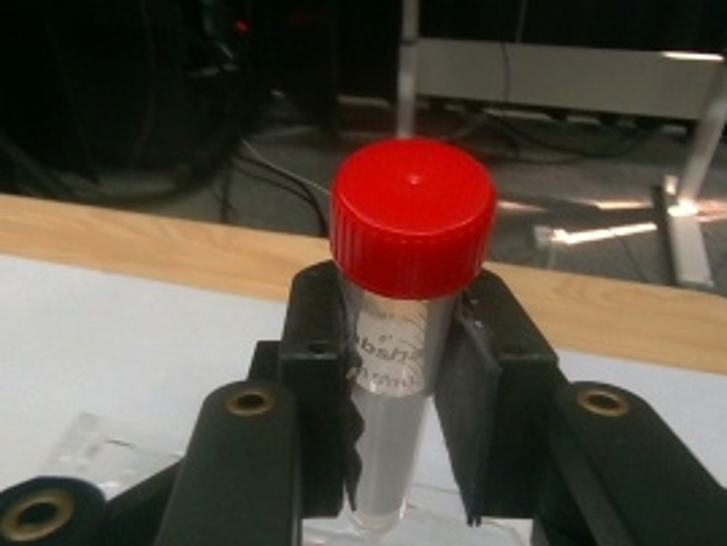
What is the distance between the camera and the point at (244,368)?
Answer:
12.2 inches
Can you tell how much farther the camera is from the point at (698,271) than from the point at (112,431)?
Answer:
41.5 inches
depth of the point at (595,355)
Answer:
12.6 inches
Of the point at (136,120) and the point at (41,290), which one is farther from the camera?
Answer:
the point at (136,120)
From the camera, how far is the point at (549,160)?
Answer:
71.1 inches
